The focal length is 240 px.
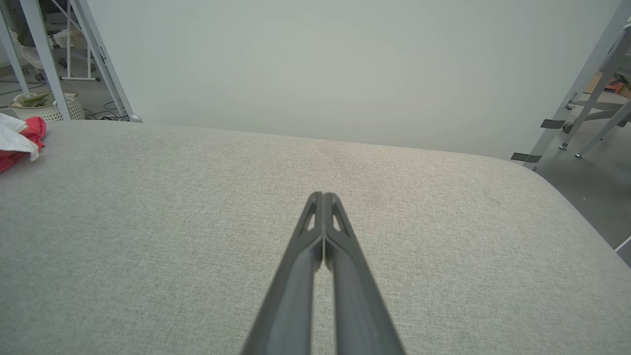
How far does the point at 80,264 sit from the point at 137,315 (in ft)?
0.31

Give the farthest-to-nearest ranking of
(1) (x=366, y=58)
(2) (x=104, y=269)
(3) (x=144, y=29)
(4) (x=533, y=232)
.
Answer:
(3) (x=144, y=29)
(1) (x=366, y=58)
(4) (x=533, y=232)
(2) (x=104, y=269)

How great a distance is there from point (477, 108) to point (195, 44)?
2.291ft

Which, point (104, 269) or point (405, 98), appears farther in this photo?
point (405, 98)

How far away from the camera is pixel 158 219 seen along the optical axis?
0.28 metres

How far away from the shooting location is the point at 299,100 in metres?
0.63

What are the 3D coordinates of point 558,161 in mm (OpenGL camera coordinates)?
(1251, 78, -1191)

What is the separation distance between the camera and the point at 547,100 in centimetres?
50.1

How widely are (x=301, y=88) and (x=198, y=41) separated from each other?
28.1cm

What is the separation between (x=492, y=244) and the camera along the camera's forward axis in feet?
0.89

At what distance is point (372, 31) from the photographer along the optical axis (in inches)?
19.58

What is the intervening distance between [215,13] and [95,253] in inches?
21.42

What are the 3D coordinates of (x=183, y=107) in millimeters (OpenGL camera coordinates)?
(-400, 210, -729)

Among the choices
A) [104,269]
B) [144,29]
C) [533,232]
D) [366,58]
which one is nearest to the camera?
[104,269]

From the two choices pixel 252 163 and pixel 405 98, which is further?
pixel 405 98

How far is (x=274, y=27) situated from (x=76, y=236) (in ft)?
1.70

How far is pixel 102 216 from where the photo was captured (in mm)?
277

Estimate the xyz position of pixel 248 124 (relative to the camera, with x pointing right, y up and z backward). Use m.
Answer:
(-0.197, 0.152, -0.712)

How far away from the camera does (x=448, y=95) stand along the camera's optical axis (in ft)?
1.78

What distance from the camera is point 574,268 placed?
25.3 cm

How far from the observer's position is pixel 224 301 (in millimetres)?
209

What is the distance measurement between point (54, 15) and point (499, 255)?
2902mm

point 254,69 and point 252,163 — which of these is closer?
point 252,163
